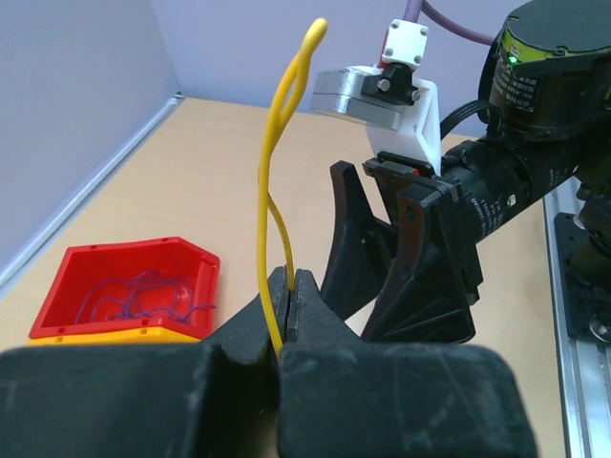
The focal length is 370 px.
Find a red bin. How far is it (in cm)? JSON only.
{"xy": [124, 291], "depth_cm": 49.5}
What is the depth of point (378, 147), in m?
0.227
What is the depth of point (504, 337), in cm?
43.8
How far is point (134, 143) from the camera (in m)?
0.718
